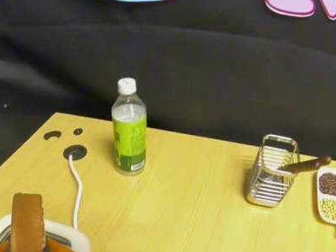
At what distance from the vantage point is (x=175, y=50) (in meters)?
0.635

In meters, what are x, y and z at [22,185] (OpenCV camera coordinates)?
(-0.296, 0.148, 0.517)

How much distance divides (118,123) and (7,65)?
472 millimetres

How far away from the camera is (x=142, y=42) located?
0.634m

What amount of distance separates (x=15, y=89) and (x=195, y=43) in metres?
0.564

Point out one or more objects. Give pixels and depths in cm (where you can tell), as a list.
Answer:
- white cord (78, 204)
- water bottle (130, 126)
- wooden table (203, 239): 44.9 cm
- wire holder (270, 171)

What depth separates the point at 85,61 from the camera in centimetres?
68.9

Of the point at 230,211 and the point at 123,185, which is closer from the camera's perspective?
the point at 230,211

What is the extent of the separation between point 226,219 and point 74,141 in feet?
1.376

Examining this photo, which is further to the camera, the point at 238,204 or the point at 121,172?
the point at 121,172

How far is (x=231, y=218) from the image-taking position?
1.624 ft

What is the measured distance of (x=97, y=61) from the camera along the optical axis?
68.2cm

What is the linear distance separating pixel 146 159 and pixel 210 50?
31.4 centimetres

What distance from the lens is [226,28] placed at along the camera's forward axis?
1.902 ft

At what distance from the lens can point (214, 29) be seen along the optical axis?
1.926 ft

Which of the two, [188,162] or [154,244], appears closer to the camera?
[154,244]

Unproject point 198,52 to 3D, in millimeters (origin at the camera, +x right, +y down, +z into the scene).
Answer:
(82, -185, 627)

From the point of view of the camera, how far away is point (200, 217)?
49.3 cm
